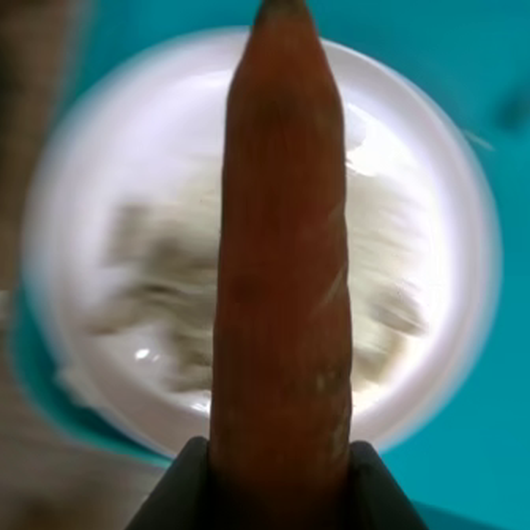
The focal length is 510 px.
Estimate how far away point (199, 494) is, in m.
0.073
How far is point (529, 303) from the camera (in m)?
0.230
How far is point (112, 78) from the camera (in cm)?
21.0
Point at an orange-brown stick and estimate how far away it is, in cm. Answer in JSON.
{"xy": [283, 320], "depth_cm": 7.5}
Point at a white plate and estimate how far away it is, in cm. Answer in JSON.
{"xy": [145, 123], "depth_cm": 20.2}
